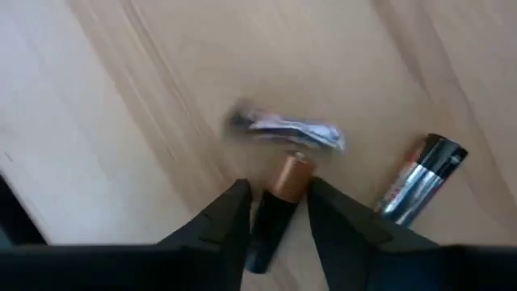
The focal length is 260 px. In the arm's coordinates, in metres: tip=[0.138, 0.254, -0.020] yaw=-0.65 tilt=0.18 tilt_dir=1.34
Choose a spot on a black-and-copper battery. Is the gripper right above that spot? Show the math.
Black-and-copper battery: pixel (275, 212)
Where the gripper would land: (282, 189)
Gap right in the picture ≈ -0.003 m
Gap up in the picture ≈ -0.003 m
Picture right, in the arm's axes = (cos(yaw), sin(yaw)) = (cos(-0.65), sin(-0.65)) = (0.796, -0.605)
Picture up, in the arm's axes = (-sin(yaw), cos(yaw)) = (0.605, 0.796)
Move = gap right * picture right + gap up * picture up = -0.003 * (0.796, -0.605) + (-0.003) * (0.605, 0.796) = (-0.004, -0.001) m
Target = tip + move = (0.138, 0.254) + (-0.004, -0.001) = (0.134, 0.253) m
Length of the move = sqrt((-0.004)^2 + (-0.001)^2) = 0.004 m
Lined up (within 0.02 m)? 0.004 < 0.02, so yes
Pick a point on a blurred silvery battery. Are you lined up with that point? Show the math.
Blurred silvery battery: pixel (284, 132)
Where the gripper would land: (282, 189)
Gap right in the picture ≈ 0.000 m
Gap up in the picture ≈ 0.025 m
Picture right, in the arm's axes = (cos(yaw), sin(yaw)) = (cos(-0.65), sin(-0.65)) = (0.796, -0.605)
Picture up, in the arm's axes = (-sin(yaw), cos(yaw)) = (0.605, 0.796)
Move = gap right * picture right + gap up * picture up = 0.000 * (0.796, -0.605) + 0.025 * (0.605, 0.796) = (0.015, 0.020) m
Target = tip + move = (0.138, 0.254) + (0.015, 0.020) = (0.153, 0.274) m
Length of the move = sqrt(0.015^2 + 0.020^2) = 0.025 m
Lined up (within 0.02 m)? 0.025 >= 0.02, so no
